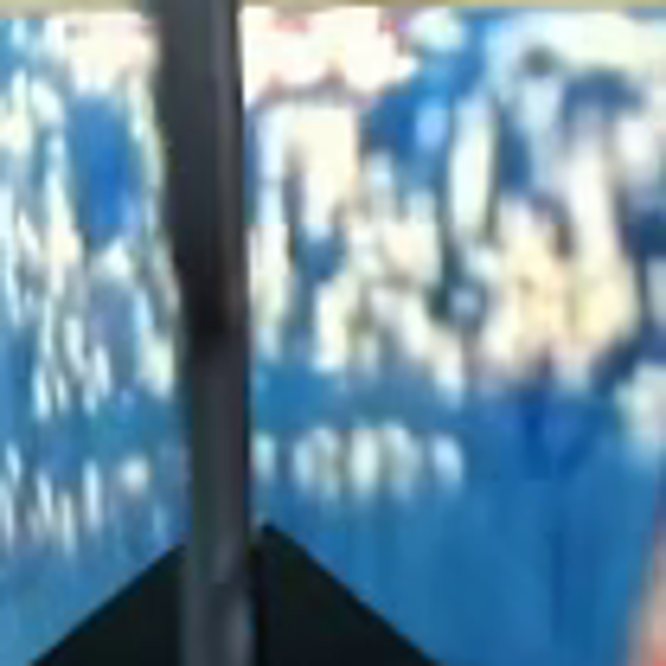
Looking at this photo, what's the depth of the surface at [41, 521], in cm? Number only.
31.2
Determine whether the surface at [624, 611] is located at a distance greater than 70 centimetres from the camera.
No
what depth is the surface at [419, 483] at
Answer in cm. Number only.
28.8
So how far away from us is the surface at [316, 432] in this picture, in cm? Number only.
29.2
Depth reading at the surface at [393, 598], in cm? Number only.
29.3
